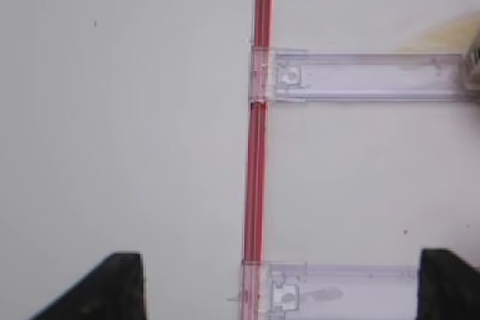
Test item: indicate whether the red strip located at (254,193) is located left or right of the gripper. left
Along the direction of approach, how far does the red strip located at (254,193) lie ahead of the tips in cm? No need to be exact. Digits only. 22
